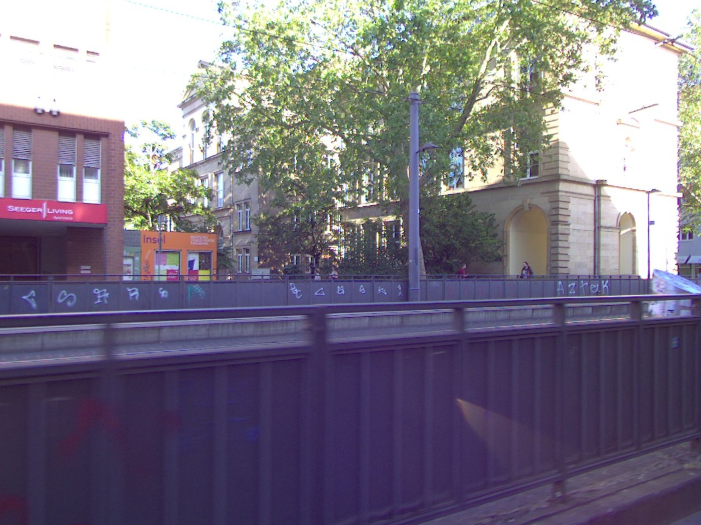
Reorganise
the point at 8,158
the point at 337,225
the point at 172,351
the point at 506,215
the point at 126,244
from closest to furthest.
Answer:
1. the point at 172,351
2. the point at 8,158
3. the point at 126,244
4. the point at 506,215
5. the point at 337,225

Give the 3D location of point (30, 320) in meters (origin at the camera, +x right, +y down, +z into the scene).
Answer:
(-6.34, 1.10, 10.08)

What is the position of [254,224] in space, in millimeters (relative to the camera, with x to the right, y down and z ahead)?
(-7485, -2829, 40947)

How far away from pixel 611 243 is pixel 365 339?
27.4m

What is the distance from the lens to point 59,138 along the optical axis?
19146mm

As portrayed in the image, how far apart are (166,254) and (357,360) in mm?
18628

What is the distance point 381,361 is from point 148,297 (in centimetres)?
635

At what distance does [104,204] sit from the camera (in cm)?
1994

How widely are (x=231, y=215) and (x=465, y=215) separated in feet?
66.3

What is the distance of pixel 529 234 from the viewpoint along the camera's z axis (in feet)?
113

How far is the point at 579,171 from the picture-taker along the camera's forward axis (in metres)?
32.0

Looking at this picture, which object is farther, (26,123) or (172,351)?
(26,123)

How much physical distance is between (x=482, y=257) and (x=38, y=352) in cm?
2725

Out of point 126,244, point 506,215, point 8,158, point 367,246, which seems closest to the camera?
point 8,158

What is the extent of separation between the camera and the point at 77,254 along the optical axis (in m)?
21.9

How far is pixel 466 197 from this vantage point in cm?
3314

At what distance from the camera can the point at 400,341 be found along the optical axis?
1053 cm

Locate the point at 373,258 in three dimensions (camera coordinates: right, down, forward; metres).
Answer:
(1.22, -0.21, 30.04)

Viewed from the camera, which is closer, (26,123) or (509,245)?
(26,123)

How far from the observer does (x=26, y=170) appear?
2221 cm

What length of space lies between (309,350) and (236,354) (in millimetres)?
1271

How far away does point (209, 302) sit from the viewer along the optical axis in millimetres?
12848

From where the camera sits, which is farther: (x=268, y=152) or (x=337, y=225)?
(x=337, y=225)
